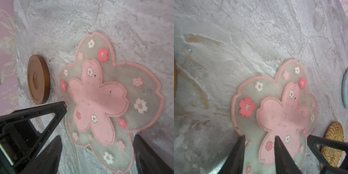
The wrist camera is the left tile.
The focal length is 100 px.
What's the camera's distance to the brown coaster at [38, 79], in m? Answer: 0.238
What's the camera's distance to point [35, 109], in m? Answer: 0.131
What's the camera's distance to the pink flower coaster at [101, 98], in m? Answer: 0.116
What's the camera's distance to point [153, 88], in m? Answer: 0.077
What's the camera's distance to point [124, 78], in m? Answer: 0.094
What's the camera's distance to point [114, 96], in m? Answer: 0.104
